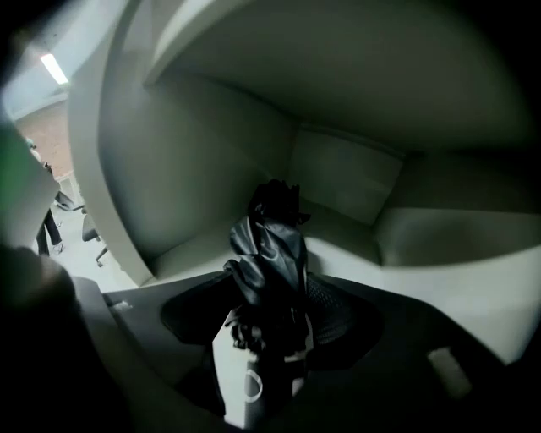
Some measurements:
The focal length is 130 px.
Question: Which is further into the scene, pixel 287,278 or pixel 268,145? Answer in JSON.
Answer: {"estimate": "pixel 268,145"}

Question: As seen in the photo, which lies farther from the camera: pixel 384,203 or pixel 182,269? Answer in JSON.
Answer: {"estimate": "pixel 384,203"}

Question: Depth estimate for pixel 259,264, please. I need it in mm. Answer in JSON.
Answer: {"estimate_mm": 91}

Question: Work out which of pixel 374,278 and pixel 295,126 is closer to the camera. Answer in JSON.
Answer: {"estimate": "pixel 374,278"}

